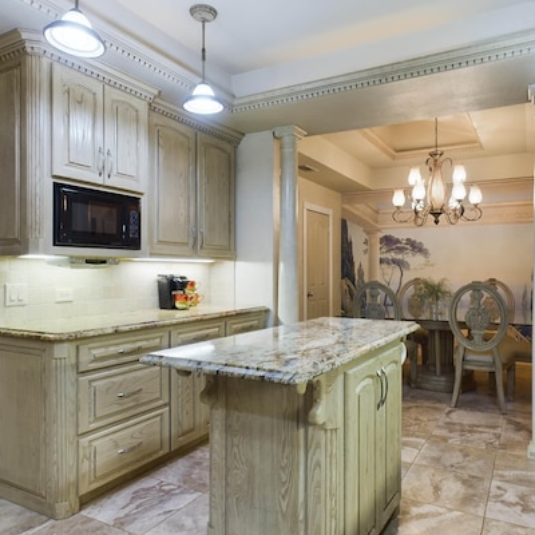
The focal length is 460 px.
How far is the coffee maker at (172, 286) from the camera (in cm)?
362.9
